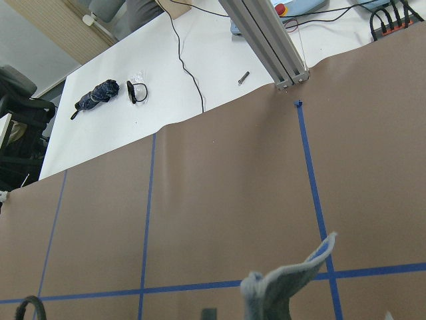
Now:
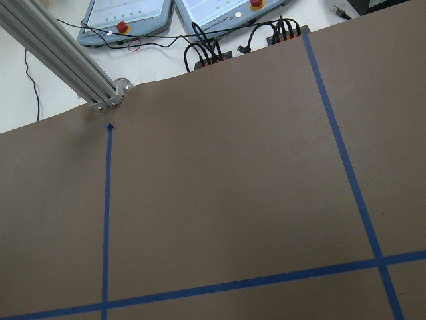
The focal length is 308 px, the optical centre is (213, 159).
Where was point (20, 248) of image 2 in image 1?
[226, 220]
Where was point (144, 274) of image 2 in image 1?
[373, 244]
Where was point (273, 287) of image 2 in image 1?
out of view
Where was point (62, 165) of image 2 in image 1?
[252, 144]
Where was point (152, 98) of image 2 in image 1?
[343, 70]
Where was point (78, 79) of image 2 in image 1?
[275, 58]
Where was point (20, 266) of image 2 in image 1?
[229, 236]
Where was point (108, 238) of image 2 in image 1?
[320, 209]
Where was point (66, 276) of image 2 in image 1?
[280, 245]
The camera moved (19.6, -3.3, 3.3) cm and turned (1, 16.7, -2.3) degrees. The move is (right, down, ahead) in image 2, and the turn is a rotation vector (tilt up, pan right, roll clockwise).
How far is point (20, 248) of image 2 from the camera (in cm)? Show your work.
In image 1: (226, 220)
Lens distortion: small
With the camera's turn undone = (226, 220) rotated by (-1, -16.7, 2.3) degrees = (132, 226)
Disparity in x = 132 - 20 = 112 px
Pixels from centre = 132 - 213 = -81 px
Depth = (focal length * move right - pixels from centre * move ahead) / disparity = (308 * 19.6 - (-81) * 3.3) / 112 = (6036.8 - (-267.3)) / 112 = 6304.1 / 112 = 56.3 cm
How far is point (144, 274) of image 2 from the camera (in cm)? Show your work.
In image 1: (373, 244)
Lens distortion: small
With the camera's turn undone = (373, 244) rotated by (-1, -16.7, 2.3) degrees = (269, 245)
Disparity in x = 269 - 144 = 125 px
Pixels from centre = 269 - 213 = 56 px
Depth = (focal length * move right - pixels from centre * move ahead) / disparity = (308 * 19.6 - 56 * 3.3) / 125 = (6036.8 - 184.8) / 125 = 5852 / 125 = 46.8 cm
